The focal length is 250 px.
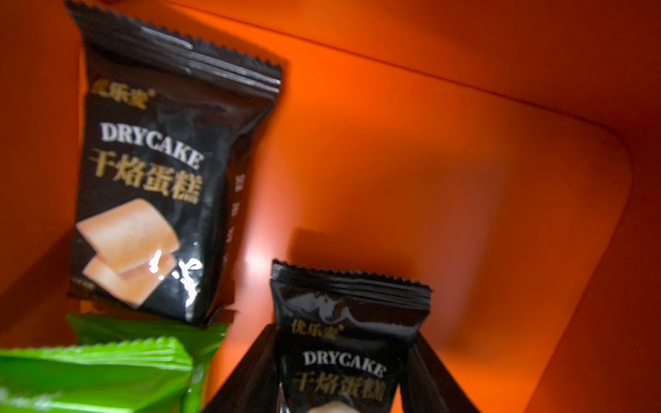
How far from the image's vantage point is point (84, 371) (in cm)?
6.5

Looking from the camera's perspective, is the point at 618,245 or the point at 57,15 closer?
the point at 57,15

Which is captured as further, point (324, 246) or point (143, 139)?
point (324, 246)

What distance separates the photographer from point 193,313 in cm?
7.9

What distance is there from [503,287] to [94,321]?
0.14 m

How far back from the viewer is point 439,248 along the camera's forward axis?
92mm

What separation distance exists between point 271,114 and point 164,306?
6.7cm

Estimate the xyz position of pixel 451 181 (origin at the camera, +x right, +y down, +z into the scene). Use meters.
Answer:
(0.043, -0.008, 0.087)

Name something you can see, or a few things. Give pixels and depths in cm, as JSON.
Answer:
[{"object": "black cookie packet", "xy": [146, 185], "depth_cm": 7.0}]

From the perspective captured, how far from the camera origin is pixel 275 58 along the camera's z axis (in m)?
0.08

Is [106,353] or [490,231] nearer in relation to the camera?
[106,353]

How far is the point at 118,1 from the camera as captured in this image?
0.241ft

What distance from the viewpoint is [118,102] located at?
68 mm

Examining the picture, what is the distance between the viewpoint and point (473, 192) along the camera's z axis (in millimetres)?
88

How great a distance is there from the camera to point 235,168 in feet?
0.25

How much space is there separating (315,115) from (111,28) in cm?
5.9

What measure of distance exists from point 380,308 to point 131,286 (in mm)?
76

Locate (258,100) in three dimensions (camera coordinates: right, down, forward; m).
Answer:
(-0.022, -0.030, 0.074)
